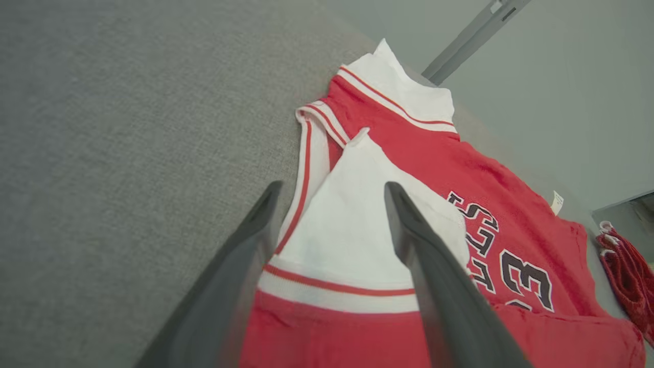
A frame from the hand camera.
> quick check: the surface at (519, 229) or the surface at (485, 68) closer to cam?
The surface at (519, 229)
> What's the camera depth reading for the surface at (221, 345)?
5.7 centimeters
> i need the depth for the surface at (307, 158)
17.7 centimeters
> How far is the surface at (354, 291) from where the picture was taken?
14.7 centimeters
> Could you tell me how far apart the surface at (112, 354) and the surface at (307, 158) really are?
13.8 centimeters
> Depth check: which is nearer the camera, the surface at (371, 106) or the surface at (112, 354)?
The surface at (112, 354)
